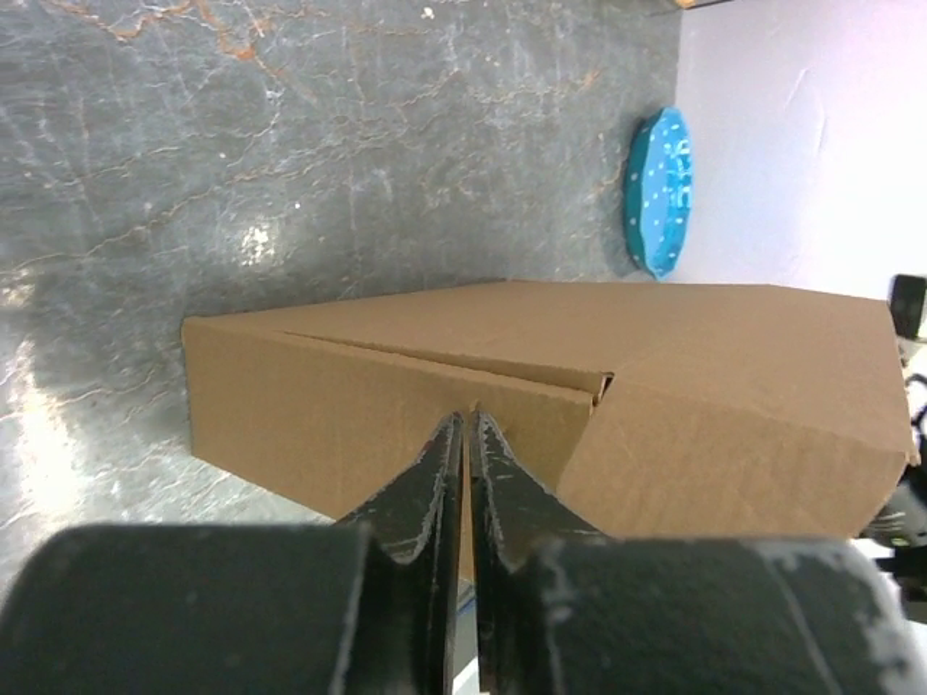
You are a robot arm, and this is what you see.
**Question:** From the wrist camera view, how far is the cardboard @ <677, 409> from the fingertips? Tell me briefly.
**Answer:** From the end effector fingertips to the cardboard @ <677, 409> it is 5.4 cm.

